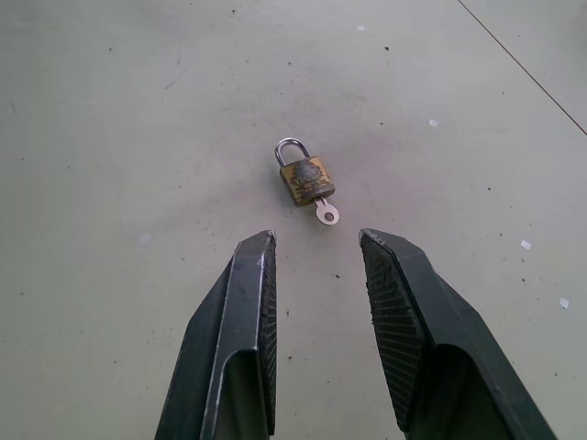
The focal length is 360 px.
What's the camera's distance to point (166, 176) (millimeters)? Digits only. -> 203
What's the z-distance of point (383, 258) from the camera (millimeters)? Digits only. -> 80
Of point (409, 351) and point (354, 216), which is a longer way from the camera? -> point (354, 216)
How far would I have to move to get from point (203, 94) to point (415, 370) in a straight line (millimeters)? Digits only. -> 214
